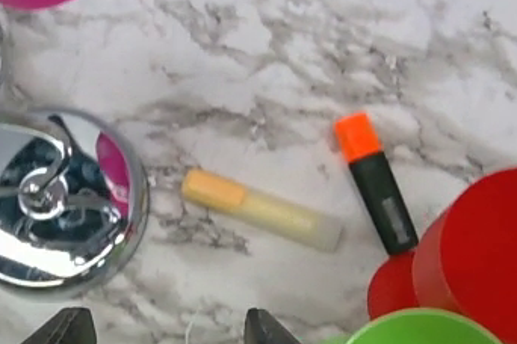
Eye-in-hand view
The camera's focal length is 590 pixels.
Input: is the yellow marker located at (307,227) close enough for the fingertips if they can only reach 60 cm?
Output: yes
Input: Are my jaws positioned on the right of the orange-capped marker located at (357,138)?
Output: no
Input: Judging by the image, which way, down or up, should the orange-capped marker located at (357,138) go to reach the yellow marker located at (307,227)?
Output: down
